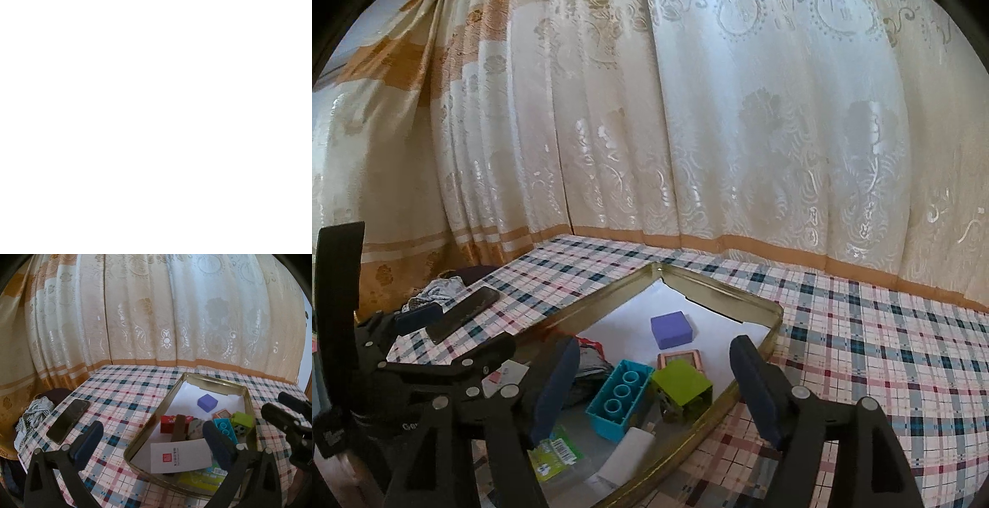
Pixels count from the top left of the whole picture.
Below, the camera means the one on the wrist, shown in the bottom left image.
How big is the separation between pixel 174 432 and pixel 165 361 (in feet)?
1.230

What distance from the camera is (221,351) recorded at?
16.09 inches

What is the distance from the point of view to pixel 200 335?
412mm

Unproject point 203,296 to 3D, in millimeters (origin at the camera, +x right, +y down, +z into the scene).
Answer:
(191, -341, 320)

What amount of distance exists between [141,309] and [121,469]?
50.3 cm

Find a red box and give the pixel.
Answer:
[167,424]

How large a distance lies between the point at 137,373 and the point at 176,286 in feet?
1.208

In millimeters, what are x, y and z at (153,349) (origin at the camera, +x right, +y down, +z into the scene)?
(4, -159, 489)

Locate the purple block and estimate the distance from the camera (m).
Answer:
(207, 402), 0.265 m

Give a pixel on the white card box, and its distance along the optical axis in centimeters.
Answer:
[180, 455], 12.5 centimeters

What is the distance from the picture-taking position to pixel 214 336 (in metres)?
0.391

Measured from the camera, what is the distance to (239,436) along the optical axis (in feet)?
0.581

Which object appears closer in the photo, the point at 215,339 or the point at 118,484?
the point at 118,484

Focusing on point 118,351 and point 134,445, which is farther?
point 118,351

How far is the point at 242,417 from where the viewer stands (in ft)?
0.562

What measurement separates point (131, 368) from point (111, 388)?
15.8cm

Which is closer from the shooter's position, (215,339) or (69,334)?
(215,339)

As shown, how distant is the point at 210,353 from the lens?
438 millimetres

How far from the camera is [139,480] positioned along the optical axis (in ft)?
0.488

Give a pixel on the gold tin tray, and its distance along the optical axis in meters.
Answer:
[154,416], 0.212 meters

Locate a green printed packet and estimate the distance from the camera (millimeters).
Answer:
(203,479), 115 millimeters

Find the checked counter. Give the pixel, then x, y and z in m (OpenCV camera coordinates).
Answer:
(121, 395), at (-0.096, 0.022, 0.353)

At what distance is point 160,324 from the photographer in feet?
1.328
